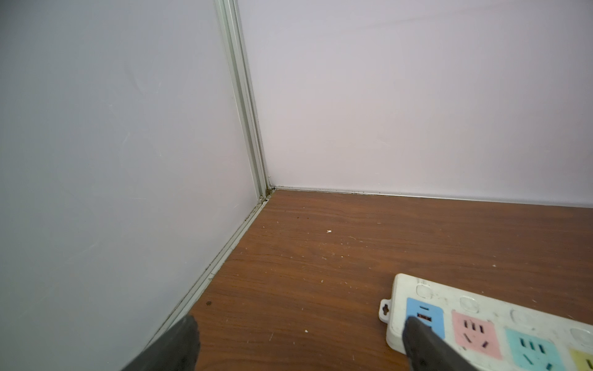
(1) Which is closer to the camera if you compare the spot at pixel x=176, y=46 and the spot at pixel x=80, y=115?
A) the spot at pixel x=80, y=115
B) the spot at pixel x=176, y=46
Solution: A
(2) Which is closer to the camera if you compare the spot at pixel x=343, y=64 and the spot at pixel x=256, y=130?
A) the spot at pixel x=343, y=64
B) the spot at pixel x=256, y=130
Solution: A
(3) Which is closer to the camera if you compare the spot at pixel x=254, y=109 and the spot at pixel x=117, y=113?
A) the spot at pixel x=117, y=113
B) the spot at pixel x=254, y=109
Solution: A
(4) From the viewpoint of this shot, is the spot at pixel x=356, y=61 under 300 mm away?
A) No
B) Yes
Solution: A
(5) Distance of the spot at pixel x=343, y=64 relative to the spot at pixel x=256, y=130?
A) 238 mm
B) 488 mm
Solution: A
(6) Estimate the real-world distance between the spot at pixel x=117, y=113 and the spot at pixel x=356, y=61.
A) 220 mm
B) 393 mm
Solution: B
